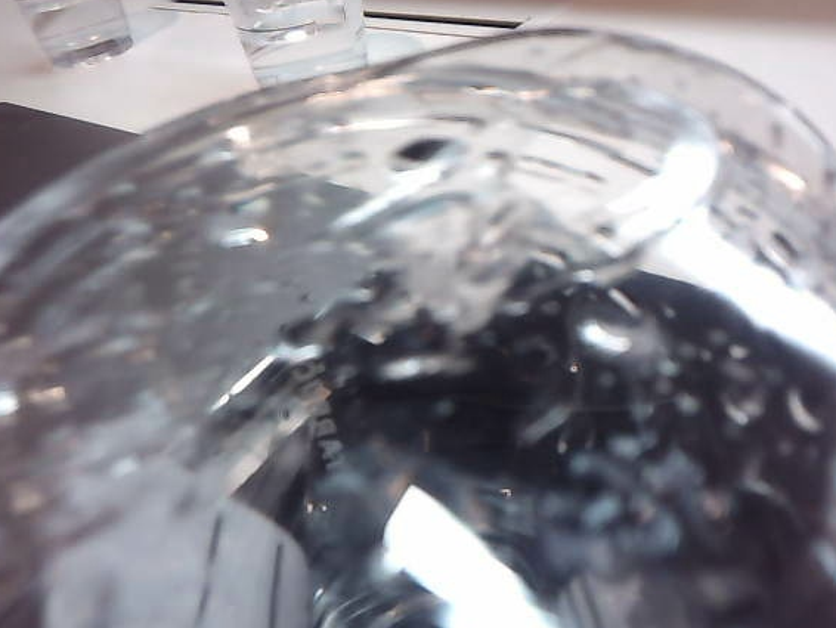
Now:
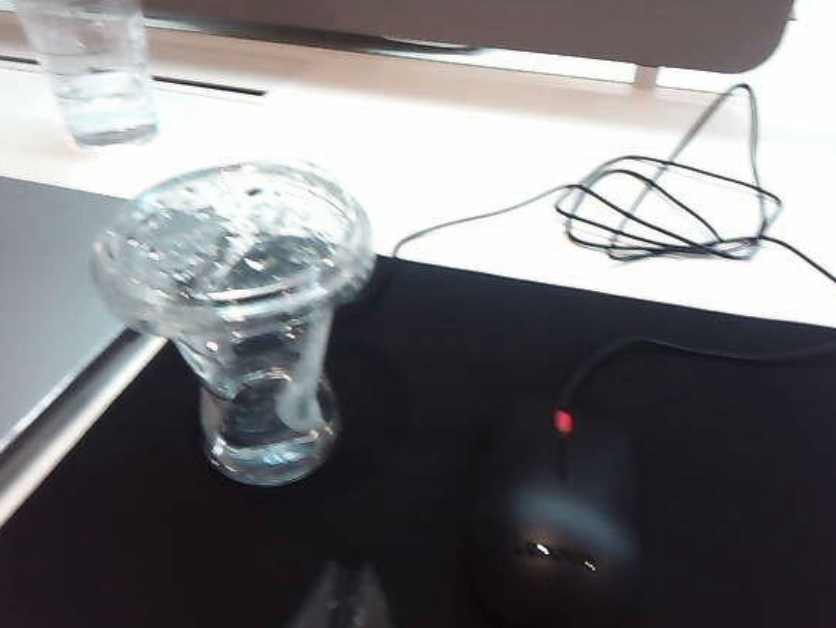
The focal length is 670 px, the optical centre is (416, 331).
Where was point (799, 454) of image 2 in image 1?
out of view
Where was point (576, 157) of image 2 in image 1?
out of view
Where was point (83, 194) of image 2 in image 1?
[239, 163]
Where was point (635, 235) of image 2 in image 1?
out of view
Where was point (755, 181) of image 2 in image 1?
out of view
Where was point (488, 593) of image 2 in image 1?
out of view
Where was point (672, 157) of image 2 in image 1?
out of view
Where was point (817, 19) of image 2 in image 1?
out of view
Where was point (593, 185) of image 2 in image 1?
out of view
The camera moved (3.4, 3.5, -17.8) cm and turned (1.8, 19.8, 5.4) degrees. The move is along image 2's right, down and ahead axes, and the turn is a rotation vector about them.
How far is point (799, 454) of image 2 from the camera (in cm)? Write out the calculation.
Same point in image 1: out of view, so can't triangulate
Estimated depth ~ 28.8 cm
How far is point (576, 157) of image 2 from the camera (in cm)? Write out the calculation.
Same point in image 1: out of view, so can't triangulate
Estimated depth ~ 51.1 cm
